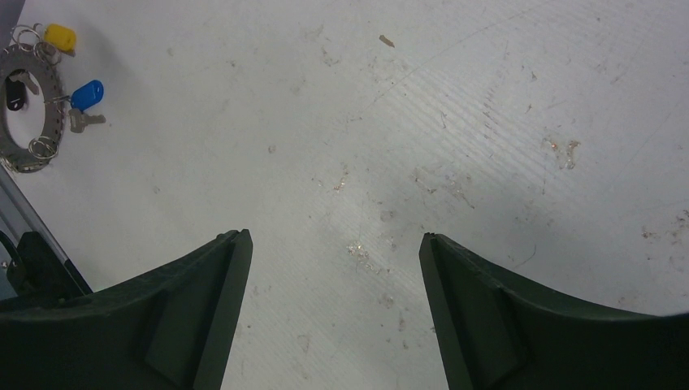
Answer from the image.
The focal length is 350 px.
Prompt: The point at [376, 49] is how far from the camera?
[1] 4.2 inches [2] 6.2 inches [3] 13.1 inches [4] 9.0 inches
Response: 4

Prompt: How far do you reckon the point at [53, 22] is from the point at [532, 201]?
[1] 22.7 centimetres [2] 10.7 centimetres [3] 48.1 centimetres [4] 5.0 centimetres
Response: 3

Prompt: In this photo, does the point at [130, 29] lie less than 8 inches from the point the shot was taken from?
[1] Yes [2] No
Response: 2

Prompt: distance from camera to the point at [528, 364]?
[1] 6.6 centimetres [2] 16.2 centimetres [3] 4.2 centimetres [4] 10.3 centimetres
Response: 1

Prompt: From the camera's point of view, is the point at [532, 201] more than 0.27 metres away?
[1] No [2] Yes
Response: 1

